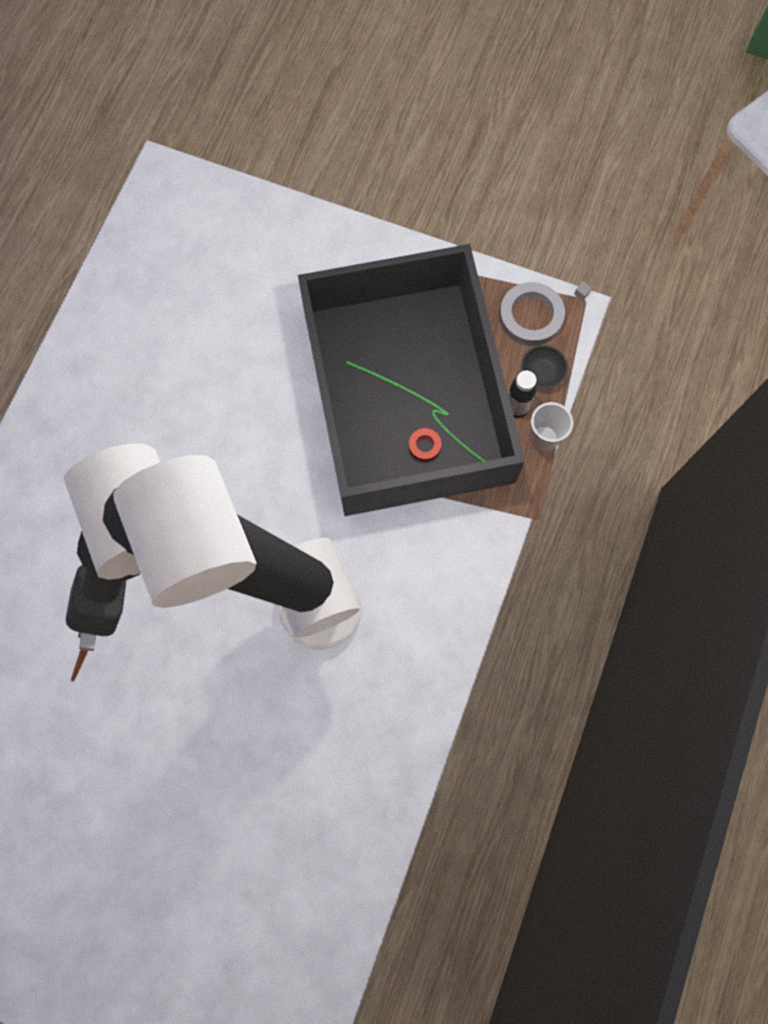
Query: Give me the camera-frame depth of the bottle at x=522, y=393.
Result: approximately 1.59 meters
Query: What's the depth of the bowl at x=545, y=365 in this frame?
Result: approximately 1.71 meters
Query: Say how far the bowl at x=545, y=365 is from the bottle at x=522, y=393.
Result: approximately 0.14 meters
